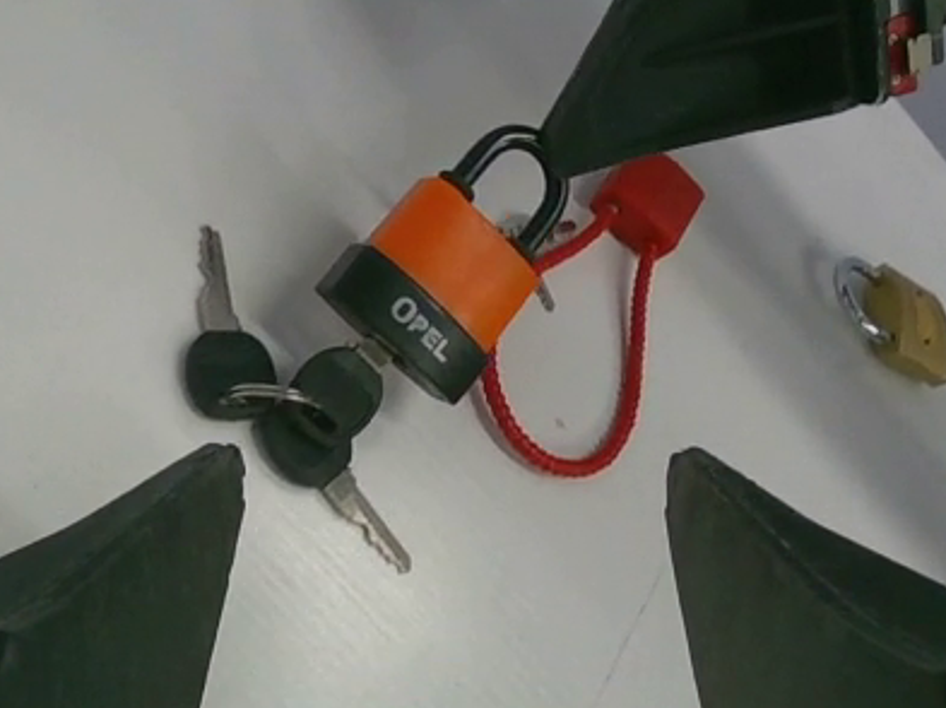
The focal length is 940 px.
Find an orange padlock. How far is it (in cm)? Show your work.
Pixel: (432, 287)
Opposite edges: (410, 196), (520, 306)
Apparent size = sqrt((520 - 410)^2 + (306 - 196)^2) = 156 px
Actual size: about 4.0 cm
Distance from the camera = focal length * actual size / apparent size = 940 * 4.0 / 156 = 24.1 cm
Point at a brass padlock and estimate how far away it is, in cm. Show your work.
Pixel: (903, 321)
Opposite edges: (862, 260), (945, 384)
Apparent size = sqrt((945 - 862)^2 + (384 - 260)^2) = 149 px
Actual size: about 6.6 cm
Distance from the camera = focal length * actual size / apparent size = 940 * 6.6 / 149 = 41.6 cm
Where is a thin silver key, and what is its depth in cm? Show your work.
Pixel: (340, 492)
Opposite edges: (334, 480), (408, 572)
Apparent size = sqrt((408 - 334)^2 + (572 - 480)^2) = 118 px
Actual size: about 3.1 cm
Distance from the camera = focal length * actual size / apparent size = 940 * 3.1 / 118 = 24.7 cm
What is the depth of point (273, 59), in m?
0.283
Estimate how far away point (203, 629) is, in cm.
12.4
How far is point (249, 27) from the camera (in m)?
0.282
